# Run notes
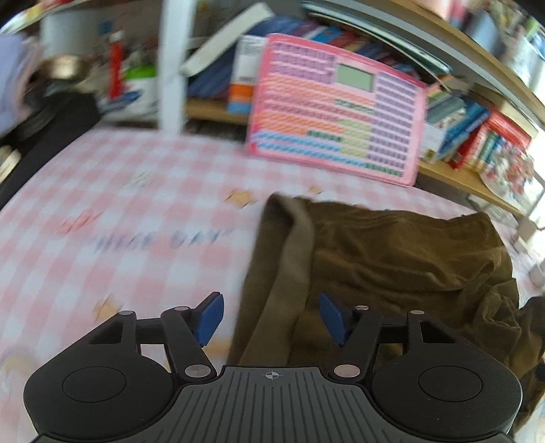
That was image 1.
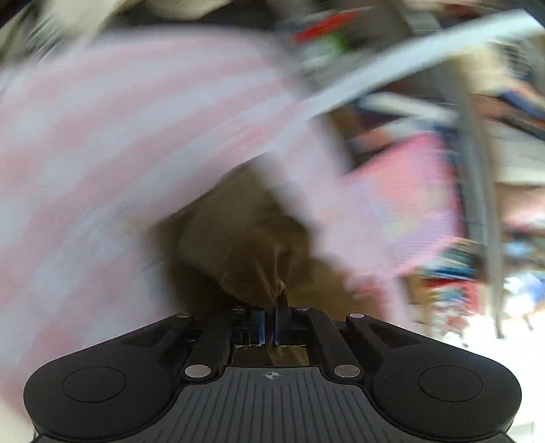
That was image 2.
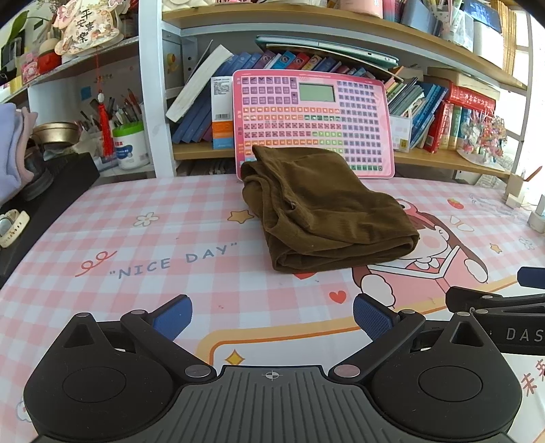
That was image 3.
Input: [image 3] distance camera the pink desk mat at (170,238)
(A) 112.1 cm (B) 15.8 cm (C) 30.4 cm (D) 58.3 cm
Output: C
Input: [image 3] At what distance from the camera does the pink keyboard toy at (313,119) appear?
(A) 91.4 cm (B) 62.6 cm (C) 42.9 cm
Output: C
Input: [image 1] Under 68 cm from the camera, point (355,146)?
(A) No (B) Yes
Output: B
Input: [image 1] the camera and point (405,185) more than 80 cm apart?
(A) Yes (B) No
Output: B
